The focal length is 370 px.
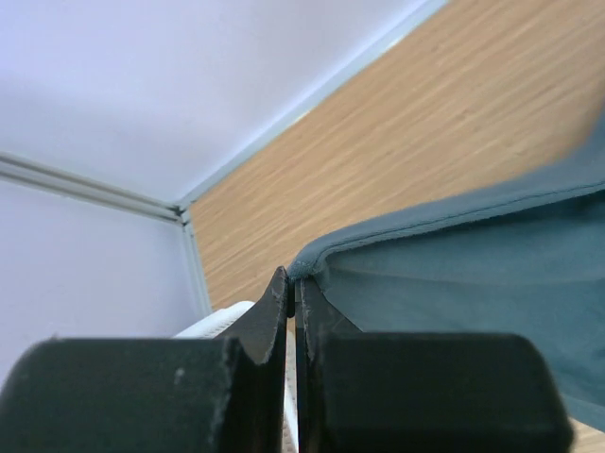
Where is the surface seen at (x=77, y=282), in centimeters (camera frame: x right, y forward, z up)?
(-33.6, 54.9, -8.1)

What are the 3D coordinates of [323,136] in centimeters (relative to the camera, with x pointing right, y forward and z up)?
(3.2, 57.6, 14.3)

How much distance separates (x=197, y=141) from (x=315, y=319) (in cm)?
60.4

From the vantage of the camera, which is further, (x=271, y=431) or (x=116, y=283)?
(x=116, y=283)

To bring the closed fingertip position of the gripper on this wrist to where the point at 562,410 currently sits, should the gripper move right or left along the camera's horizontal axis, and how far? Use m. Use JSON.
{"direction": "right", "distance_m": 0.026}

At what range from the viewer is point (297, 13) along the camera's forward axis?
0.493 metres

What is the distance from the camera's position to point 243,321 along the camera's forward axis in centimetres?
9.1

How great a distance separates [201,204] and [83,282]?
0.788 ft

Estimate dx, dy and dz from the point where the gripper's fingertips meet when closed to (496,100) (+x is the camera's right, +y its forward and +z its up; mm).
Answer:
(236, 293, 173)

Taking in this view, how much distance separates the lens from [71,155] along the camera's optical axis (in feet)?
1.876

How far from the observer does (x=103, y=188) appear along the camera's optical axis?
0.649m

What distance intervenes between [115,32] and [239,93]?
0.626ft

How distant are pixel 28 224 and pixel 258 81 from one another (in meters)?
0.397

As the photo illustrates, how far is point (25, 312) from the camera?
0.472 metres

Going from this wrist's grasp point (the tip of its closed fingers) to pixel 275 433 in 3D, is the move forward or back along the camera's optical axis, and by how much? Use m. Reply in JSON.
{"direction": "back", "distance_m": 0.078}

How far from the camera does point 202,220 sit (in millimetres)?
693

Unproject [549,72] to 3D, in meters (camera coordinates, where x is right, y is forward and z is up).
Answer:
(0.280, 0.417, 0.178)

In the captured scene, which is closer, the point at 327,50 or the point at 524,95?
the point at 524,95

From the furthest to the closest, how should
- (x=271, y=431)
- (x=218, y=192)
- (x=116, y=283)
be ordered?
(x=218, y=192) > (x=116, y=283) > (x=271, y=431)

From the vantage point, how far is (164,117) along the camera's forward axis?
57.0 cm

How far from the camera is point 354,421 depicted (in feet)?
0.099

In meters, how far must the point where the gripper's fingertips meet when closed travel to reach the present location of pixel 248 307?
0.327

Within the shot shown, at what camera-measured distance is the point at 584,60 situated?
1.313 ft

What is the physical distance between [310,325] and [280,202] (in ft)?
1.696

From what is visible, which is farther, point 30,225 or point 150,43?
point 30,225

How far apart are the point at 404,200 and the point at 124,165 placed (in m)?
0.468

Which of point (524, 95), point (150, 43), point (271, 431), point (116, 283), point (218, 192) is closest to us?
point (271, 431)
